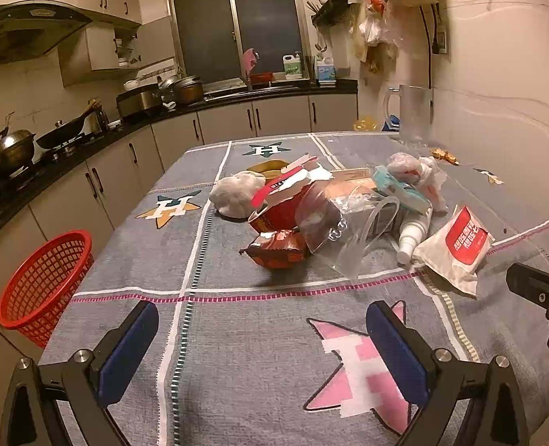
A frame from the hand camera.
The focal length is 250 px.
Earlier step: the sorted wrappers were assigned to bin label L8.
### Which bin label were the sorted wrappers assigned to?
They were assigned to bin label L8.

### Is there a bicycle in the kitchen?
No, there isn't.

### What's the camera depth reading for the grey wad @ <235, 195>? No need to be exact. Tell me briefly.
It's about 27 centimetres away.

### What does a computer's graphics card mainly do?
It mainly produces the images shown on the screen.

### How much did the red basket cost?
The photo doesn't show what the red basket cost.

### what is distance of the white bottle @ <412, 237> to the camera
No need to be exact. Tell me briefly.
Around 20 centimetres.

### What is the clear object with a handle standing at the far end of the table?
A clear pitcher

